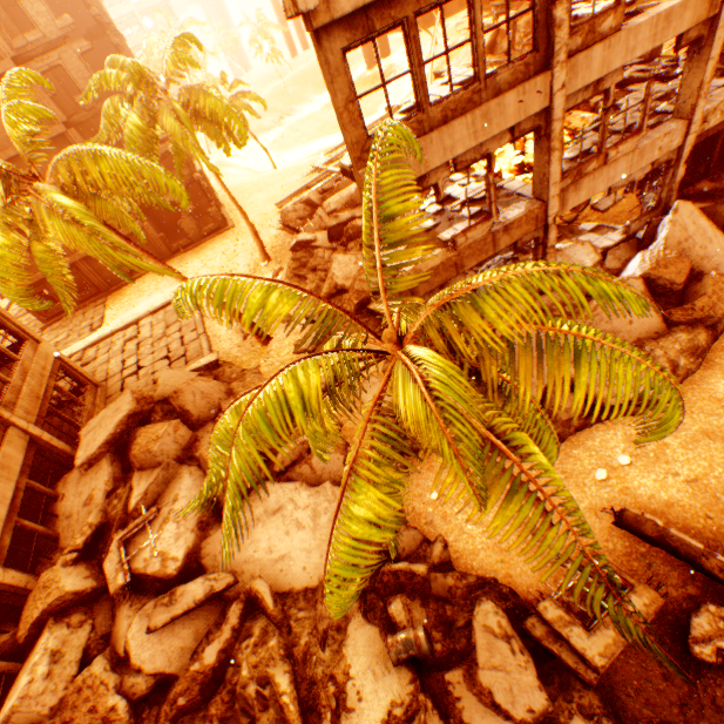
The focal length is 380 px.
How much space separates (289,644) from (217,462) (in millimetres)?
5578

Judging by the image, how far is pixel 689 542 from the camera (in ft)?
23.2

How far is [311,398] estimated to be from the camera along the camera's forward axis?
3712 millimetres

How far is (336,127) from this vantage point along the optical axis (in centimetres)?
4768

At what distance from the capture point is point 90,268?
2656 cm

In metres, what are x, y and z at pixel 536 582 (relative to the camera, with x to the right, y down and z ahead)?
(3.90, 4.92, 8.37)

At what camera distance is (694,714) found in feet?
21.7

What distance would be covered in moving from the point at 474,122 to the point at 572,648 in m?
10.6

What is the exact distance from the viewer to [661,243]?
11.4 m

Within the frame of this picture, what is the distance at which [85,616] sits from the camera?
9134 millimetres

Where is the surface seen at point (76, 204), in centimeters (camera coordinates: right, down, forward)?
(-849, -468, 1121)

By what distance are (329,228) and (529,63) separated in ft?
38.5

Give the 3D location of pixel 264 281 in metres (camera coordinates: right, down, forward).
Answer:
(-1.08, -0.90, 4.16)

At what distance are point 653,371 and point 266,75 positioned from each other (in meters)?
87.6

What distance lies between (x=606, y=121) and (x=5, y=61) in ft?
92.7

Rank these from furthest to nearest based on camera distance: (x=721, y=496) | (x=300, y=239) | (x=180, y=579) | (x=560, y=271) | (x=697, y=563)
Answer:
(x=300, y=239) > (x=180, y=579) > (x=721, y=496) > (x=697, y=563) > (x=560, y=271)

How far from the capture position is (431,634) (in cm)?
796

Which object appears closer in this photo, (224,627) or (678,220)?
(224,627)

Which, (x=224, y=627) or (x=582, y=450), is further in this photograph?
(x=582, y=450)

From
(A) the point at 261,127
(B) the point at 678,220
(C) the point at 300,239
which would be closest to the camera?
(B) the point at 678,220

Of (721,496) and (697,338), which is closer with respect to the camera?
(721,496)

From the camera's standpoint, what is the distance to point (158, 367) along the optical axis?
18.1 m

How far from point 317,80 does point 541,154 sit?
2703 inches
